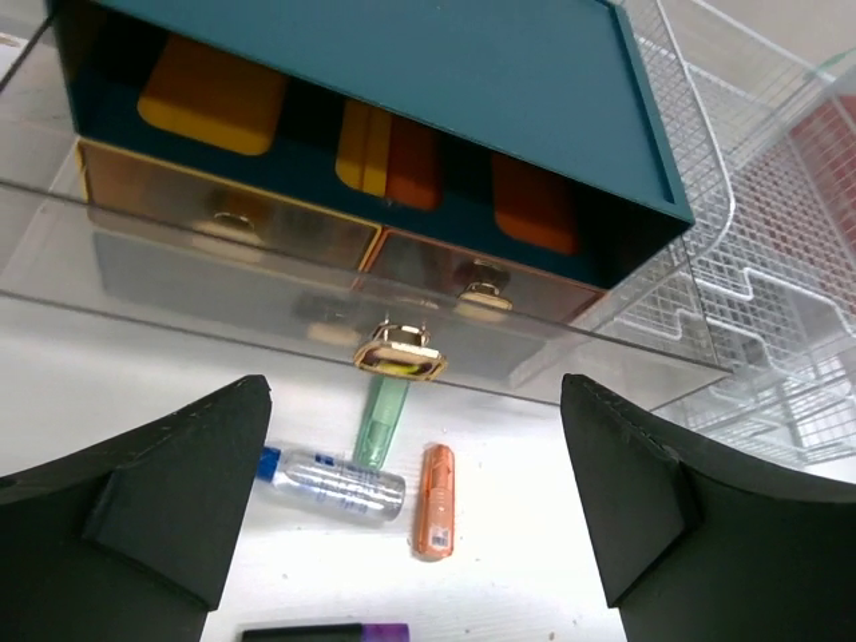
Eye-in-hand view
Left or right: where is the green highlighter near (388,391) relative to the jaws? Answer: Left, as far as I can tell.
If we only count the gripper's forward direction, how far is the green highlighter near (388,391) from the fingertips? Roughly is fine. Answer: Close to 15 centimetres.
